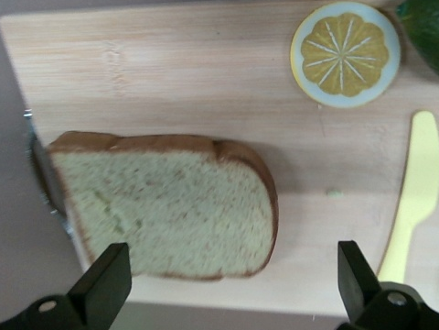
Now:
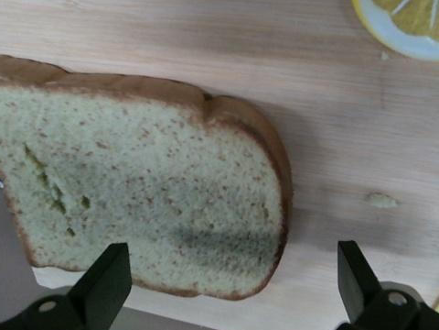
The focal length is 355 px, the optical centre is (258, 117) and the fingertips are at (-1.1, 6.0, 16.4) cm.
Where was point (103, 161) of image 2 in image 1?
[151, 194]
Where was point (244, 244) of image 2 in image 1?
[250, 235]
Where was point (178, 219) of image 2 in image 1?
[204, 225]
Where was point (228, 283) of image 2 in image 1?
[242, 265]
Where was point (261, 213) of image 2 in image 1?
[258, 212]
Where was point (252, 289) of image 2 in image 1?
[259, 265]
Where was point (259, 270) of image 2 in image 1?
[262, 252]
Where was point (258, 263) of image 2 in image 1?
[260, 247]
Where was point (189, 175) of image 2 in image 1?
[209, 195]
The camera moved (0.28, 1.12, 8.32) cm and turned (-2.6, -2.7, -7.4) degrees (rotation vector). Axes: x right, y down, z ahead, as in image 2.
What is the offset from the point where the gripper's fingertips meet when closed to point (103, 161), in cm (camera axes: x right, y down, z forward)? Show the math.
Same point in image 1: (151, 194)
Lens distortion: small
Without the rotation = (151, 194) rotated by (2.6, 2.7, 7.4) degrees = (162, 163)
Disparity in x = 162 - 103 = 59 px
Pixels from centre = 162 - 258 = -96 px
Depth = (focal length * move right - pixels from centre * move ahead) / disparity = (355 * 0.28 - (-96) * 8.32) / 59 = (99.4 - (-798.72)) / 59 = 898.12 / 59 = 15.2 cm
Right of the camera = (x - centre x) * depth / focal length = (103 - 258) * 15.2 / 355 = -6.6 cm
Down from the camera = (y - centre y) * depth / focal length = (161 - 117) * 15.2 / 355 = 1.9 cm
Offset = (right, down, depth) - fingertips = (-6.6, 1.9, 15.2) - (-1.1, 6.0, 16.4) = (-5.5, -4.1, -1.2) cm
Would closing now pinch that exact spot? no
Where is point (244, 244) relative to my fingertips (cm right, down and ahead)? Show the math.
Same point in image 1: (250, 235)
Lens distortion: small
Without the rotation = (250, 235) rotated by (2.6, 2.7, 7.4) degrees = (253, 216)
Disparity in y = 216 - 244 = -28 px
Pixels from centre = 216 - 117 = 99 px
Depth = (focal length * move down - pixels from centre * move ahead) / disparity = (355 * 1.12 - 99 * 8.32) / (-28) = (397.6 - 823.68) / (-28) = -426.08 / (-28) = 15.2 cm
Right of the camera = (x - centre x) * depth / focal length = (244 - 258) * 15.2 / 355 = -0.6 cm
Down from the camera = (y - centre y) * depth / focal length = (244 - 117) * 15.2 / 355 = 5.4 cm
Offset = (right, down, depth) - fingertips = (-0.6, 5.4, 15.2) - (-1.1, 6.0, 16.4) = (0.5, -0.6, -1.2) cm
Would closing now pinch that exact spot? yes
